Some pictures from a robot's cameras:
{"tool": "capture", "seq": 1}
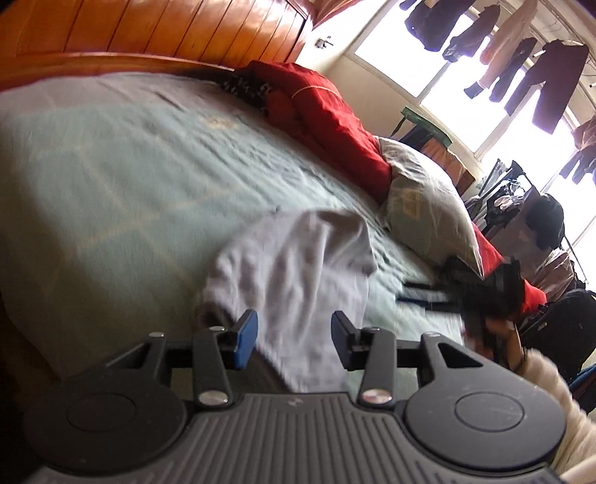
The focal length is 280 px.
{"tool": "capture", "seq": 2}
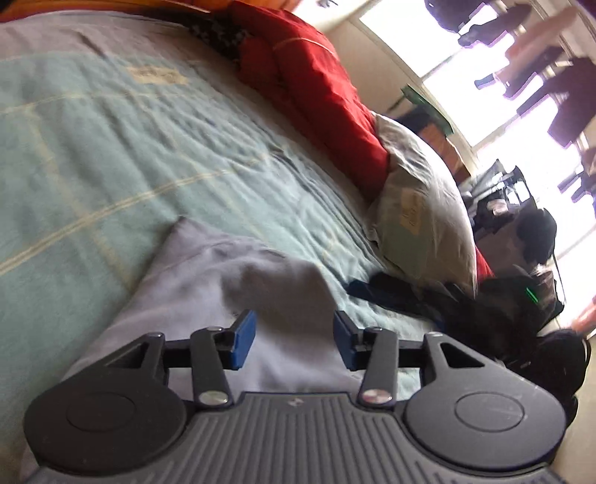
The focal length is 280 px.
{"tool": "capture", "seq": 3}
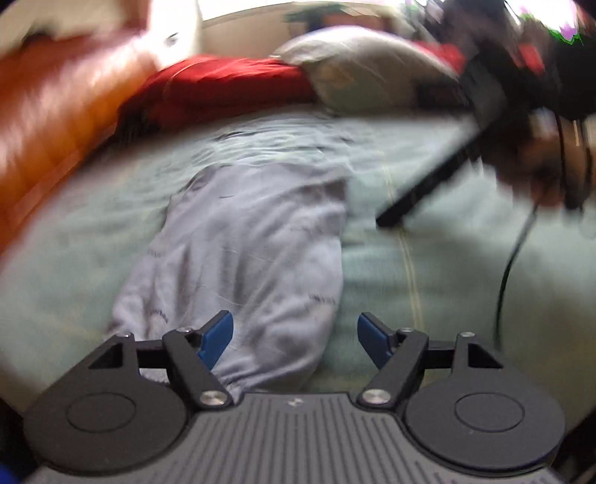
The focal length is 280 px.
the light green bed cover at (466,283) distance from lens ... 7.4 inches
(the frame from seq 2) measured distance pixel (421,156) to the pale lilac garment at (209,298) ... 30.1 inches
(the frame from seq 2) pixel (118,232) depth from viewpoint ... 6.7 inches
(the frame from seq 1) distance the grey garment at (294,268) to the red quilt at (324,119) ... 26.1 inches
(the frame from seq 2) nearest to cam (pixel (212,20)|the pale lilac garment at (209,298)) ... the pale lilac garment at (209,298)
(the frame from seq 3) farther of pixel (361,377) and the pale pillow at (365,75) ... the pale pillow at (365,75)
